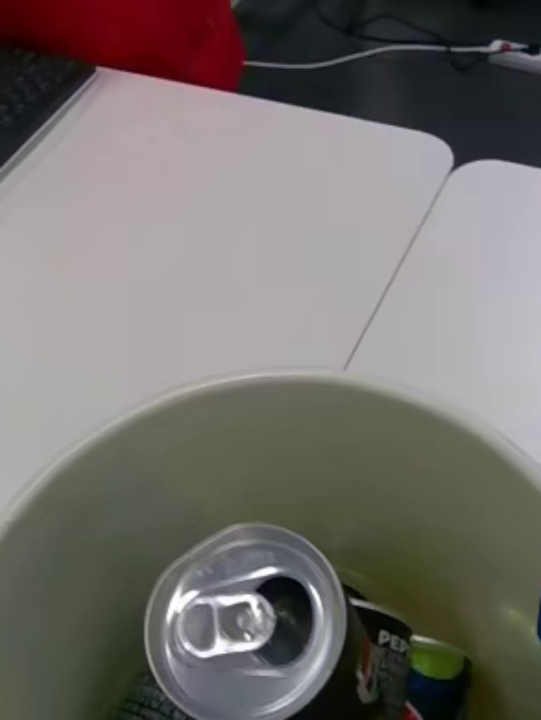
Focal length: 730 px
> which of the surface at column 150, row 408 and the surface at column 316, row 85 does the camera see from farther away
The surface at column 316, row 85.
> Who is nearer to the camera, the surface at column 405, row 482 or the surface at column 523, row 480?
The surface at column 523, row 480.
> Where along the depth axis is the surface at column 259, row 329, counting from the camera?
56.3 centimetres.
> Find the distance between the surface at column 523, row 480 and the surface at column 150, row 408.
13.0 centimetres.
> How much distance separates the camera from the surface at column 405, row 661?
28.3 centimetres.
